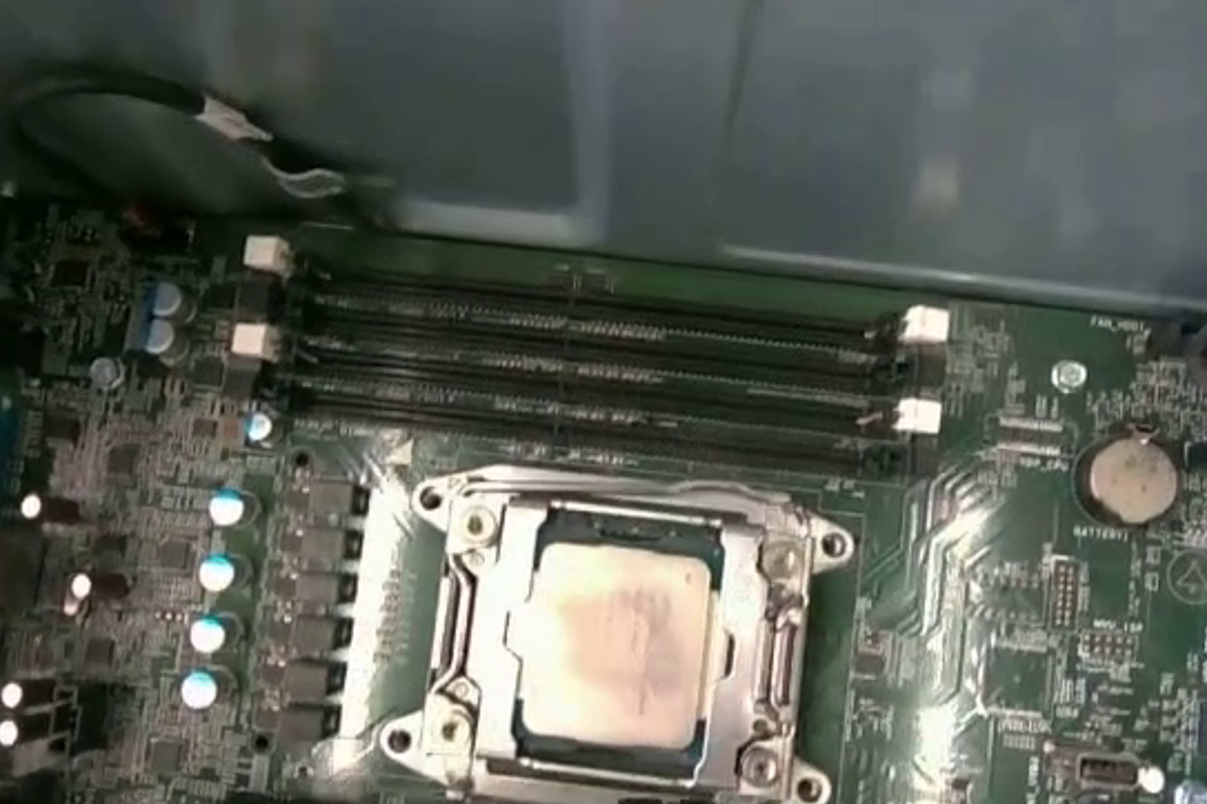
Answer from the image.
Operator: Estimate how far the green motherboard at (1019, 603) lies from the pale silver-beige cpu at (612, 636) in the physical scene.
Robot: A string stretched from the pale silver-beige cpu to the green motherboard would measure 3.7 in.
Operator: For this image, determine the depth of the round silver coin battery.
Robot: In this image, the depth of the round silver coin battery is roughly 7.8 in.
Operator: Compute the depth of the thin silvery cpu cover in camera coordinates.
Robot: The thin silvery cpu cover is at a depth of 7.8 in.
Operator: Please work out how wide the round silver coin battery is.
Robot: Edge to edge, the round silver coin battery spans 0.8 in.
